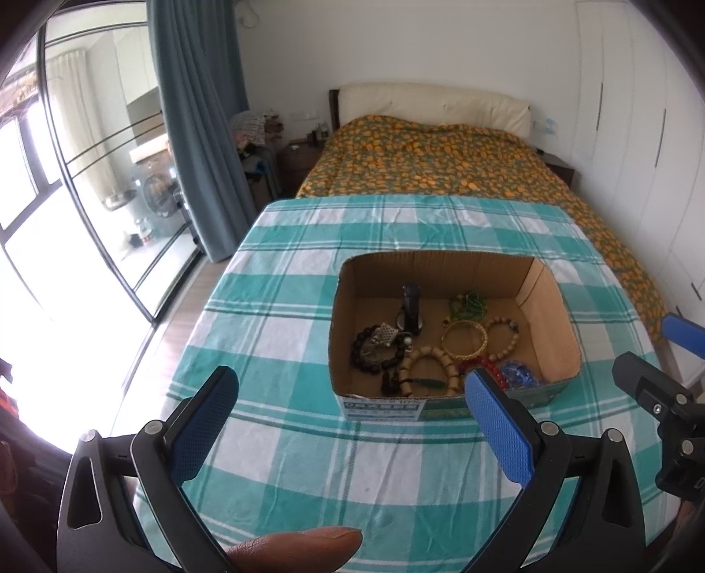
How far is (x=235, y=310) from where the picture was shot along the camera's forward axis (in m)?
0.444

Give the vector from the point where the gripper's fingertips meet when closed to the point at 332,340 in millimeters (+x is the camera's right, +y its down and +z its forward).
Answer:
(-19, 17, 159)

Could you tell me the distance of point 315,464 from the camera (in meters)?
0.266

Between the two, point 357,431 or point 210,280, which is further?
point 210,280

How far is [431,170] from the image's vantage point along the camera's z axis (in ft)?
4.918

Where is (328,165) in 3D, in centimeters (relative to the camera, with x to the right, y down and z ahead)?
(-14.0, -83.9, 166.1)

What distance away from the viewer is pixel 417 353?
1.114 ft

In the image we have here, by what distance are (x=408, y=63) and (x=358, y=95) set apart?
1.772 ft

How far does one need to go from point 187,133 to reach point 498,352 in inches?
70.85

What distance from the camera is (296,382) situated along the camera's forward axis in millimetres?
346

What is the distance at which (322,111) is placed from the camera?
6.624ft

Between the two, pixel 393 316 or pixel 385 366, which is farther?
pixel 393 316

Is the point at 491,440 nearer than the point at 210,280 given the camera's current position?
Yes

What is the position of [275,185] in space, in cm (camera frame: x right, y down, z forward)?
(-66.6, -95.0, 224.3)

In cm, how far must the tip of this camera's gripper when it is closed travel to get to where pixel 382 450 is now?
20.8

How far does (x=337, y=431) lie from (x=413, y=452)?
93 millimetres

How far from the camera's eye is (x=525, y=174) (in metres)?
1.460

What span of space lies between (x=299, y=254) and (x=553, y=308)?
0.460 meters

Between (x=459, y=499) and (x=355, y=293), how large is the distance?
32.5cm

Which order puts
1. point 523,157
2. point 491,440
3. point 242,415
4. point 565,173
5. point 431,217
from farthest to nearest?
1. point 565,173
2. point 523,157
3. point 431,217
4. point 242,415
5. point 491,440

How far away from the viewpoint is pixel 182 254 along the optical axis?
179.9 centimetres

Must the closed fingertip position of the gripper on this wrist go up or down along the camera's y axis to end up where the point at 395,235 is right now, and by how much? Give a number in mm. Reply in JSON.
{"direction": "up", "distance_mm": 152}

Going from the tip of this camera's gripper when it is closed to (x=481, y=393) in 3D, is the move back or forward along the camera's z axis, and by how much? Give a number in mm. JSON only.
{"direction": "back", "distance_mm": 40}

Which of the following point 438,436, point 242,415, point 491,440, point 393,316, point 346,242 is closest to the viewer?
point 491,440

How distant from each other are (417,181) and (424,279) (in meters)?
1.204

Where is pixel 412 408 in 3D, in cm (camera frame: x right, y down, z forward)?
(6.4, 11.9, 25.7)

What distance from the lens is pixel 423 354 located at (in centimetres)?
34.1
